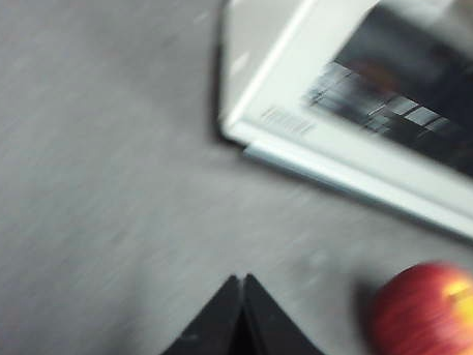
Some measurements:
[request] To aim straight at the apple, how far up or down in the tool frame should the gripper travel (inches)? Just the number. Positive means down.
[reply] +4.6
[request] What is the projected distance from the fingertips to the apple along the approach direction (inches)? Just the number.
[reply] 5.3
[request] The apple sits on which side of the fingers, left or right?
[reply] right
